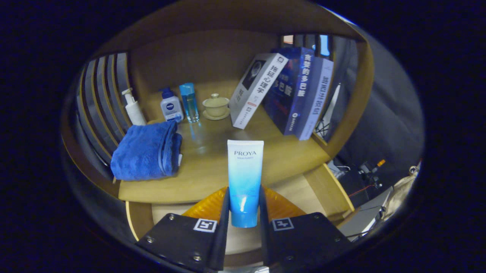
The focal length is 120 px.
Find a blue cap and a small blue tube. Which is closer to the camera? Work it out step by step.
Blue cap: at (186, 87), depth ≈ 27.1 cm
Small blue tube: at (245, 151), depth ≈ 12.1 cm
Compare the depths: 12.1 < 27.1
Answer: small blue tube
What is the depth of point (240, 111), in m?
0.298
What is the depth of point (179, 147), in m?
0.257
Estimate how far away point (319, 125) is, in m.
1.085
